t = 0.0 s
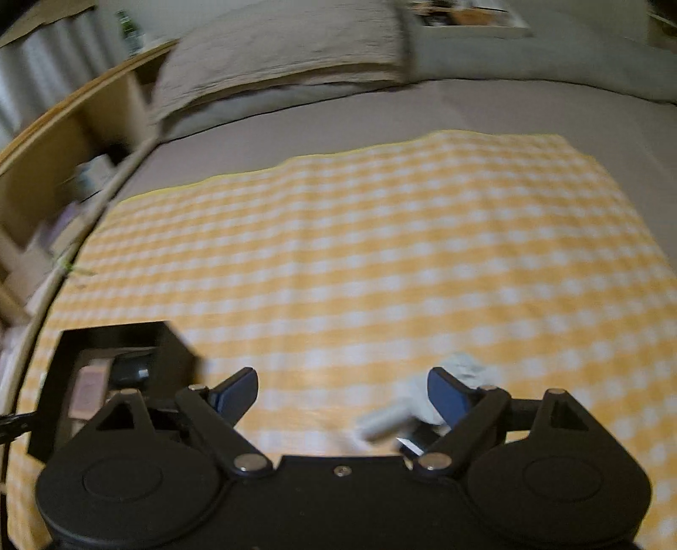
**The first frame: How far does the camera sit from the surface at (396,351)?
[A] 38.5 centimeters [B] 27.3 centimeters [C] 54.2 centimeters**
B

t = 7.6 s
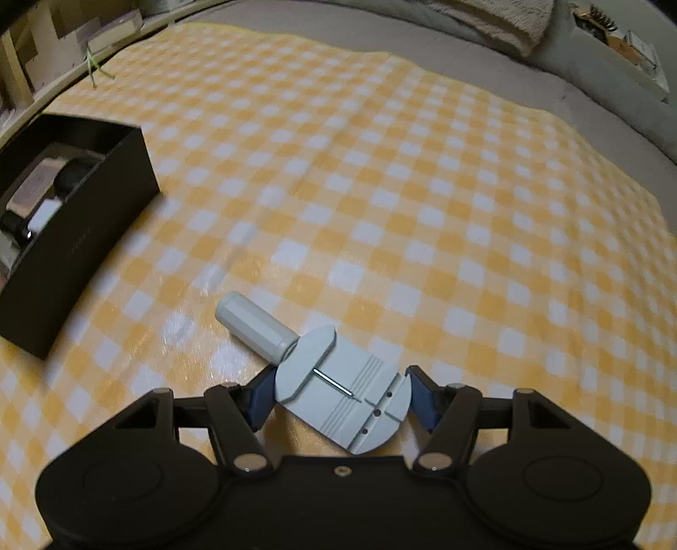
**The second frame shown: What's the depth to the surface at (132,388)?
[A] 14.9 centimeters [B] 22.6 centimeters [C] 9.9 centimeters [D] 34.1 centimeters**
A

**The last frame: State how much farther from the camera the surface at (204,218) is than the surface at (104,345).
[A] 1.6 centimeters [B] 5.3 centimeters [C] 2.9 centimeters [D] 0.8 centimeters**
B

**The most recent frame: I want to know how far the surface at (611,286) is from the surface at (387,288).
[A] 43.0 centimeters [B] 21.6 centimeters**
B

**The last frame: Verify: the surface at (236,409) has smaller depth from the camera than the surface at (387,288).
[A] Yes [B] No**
A

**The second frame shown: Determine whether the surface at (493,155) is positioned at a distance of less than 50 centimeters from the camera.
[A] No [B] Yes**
B

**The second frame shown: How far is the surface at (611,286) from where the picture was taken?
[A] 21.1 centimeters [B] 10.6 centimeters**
A

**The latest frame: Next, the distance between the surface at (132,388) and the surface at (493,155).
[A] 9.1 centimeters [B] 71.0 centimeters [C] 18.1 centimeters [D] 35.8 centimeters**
D

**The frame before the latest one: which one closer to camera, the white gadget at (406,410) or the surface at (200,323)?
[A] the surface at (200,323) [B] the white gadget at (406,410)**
B

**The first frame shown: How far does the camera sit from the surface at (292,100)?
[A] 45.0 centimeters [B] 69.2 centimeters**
B

